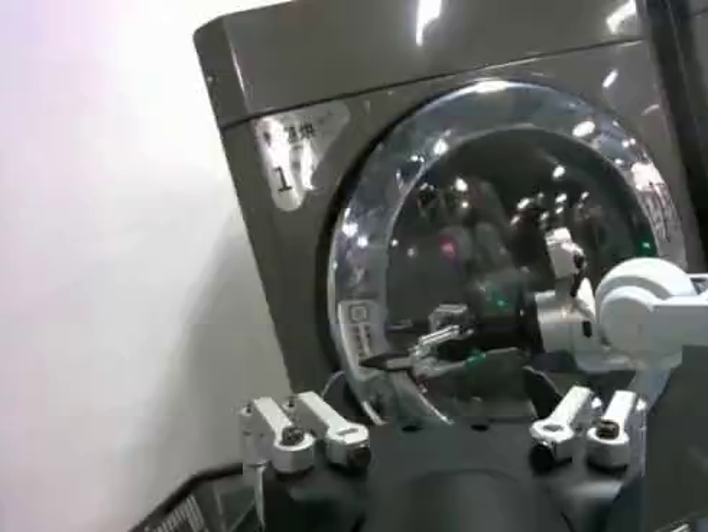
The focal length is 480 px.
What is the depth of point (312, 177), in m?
0.660
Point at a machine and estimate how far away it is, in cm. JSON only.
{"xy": [447, 130], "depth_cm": 67.5}
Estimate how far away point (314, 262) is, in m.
0.665
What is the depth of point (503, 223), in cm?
71.1
